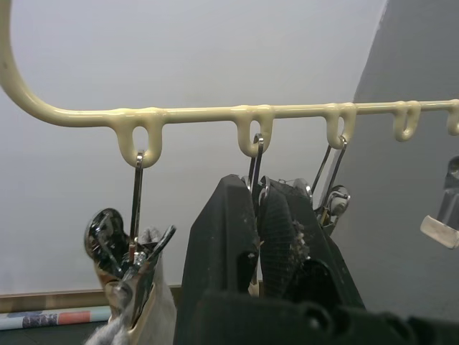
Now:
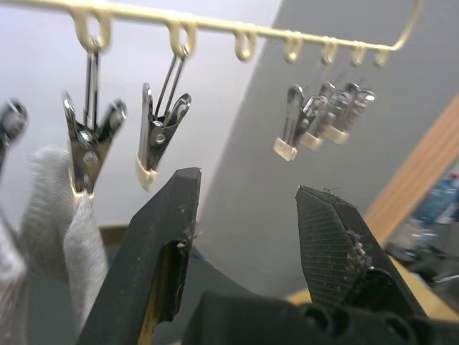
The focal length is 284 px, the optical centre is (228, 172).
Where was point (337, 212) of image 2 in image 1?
on the gripper
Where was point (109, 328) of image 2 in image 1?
on the gripper
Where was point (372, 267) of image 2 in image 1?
on the gripper
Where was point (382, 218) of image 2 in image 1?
out of view
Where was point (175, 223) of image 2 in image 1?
on the gripper
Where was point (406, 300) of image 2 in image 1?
on the gripper
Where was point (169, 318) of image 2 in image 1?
on the gripper
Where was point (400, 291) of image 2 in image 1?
on the gripper
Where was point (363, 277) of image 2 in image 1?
on the gripper
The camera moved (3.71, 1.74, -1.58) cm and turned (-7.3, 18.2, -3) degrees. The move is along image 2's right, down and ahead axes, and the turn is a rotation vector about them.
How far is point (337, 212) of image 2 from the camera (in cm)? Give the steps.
Same point in image 1: it moves with the camera, so can't triangulate
Estimated depth ≈ 7.7 cm
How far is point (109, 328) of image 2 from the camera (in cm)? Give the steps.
Same point in image 1: it moves with the camera, so can't triangulate
Estimated depth ≈ 4.5 cm
